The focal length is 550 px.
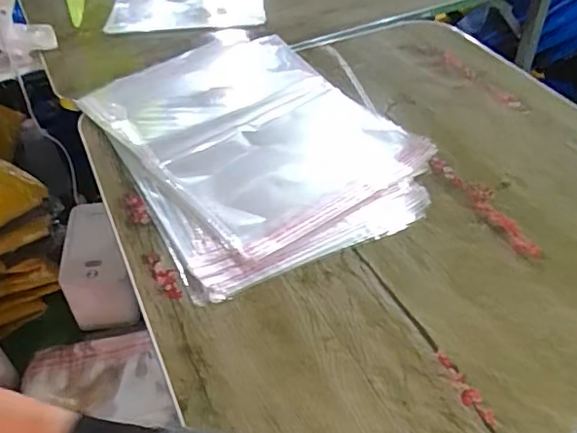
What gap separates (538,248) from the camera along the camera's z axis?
56.6 centimetres

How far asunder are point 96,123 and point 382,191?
1.202ft

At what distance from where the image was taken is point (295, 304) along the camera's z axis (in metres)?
0.51

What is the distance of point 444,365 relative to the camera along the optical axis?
466mm

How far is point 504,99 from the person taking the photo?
0.78 meters

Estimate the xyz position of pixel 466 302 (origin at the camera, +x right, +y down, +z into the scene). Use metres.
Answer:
(0.163, 0.079, 0.517)

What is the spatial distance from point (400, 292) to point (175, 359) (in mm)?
216

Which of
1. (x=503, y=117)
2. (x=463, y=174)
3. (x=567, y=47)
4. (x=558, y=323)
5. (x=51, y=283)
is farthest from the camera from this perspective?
(x=567, y=47)

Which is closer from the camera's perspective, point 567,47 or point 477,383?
point 477,383

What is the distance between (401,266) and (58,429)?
0.34 meters

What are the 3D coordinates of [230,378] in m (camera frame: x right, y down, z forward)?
(-0.049, 0.135, 0.455)

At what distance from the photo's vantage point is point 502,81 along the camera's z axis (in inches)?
31.70

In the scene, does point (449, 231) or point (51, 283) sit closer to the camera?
point (449, 231)

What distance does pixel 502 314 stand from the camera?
1.664 ft

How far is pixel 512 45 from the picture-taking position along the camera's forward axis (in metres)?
1.56

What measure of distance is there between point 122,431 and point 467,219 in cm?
41.9

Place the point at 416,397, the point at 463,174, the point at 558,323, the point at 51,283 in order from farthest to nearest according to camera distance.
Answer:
the point at 51,283, the point at 463,174, the point at 558,323, the point at 416,397

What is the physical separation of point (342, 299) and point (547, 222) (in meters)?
0.24

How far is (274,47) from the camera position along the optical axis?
875 mm

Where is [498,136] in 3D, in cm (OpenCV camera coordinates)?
(25.8, -9.8, 70.2)

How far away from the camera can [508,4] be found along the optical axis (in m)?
1.32

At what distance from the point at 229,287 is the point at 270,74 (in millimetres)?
402

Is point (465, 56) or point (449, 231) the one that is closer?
point (449, 231)
